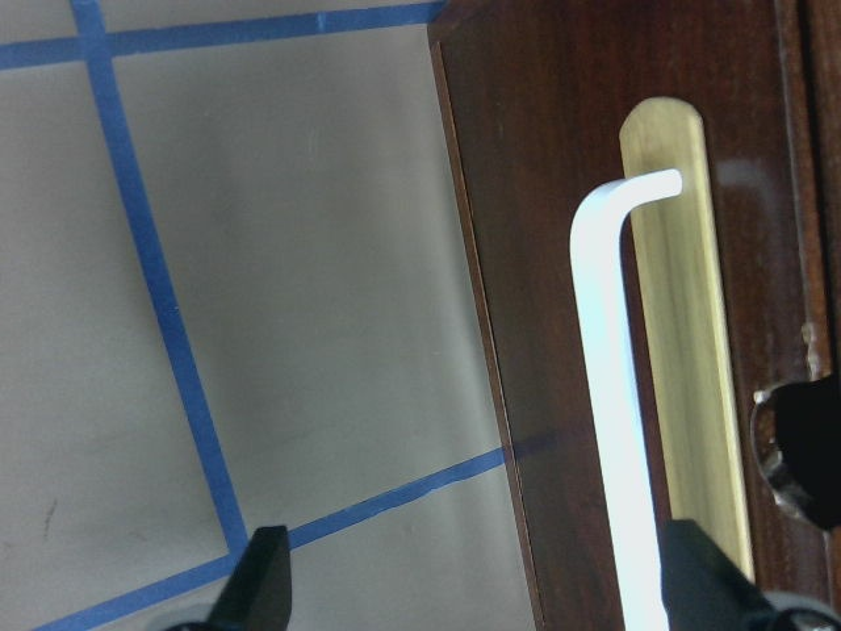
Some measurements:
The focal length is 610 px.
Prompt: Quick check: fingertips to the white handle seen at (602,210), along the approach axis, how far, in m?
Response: around 0.011 m

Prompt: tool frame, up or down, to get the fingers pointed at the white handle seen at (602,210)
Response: up

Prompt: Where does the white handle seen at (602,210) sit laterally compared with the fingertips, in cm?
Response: right by 3.5 cm

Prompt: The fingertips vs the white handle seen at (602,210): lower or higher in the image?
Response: lower

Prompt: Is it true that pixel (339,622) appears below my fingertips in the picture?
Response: yes

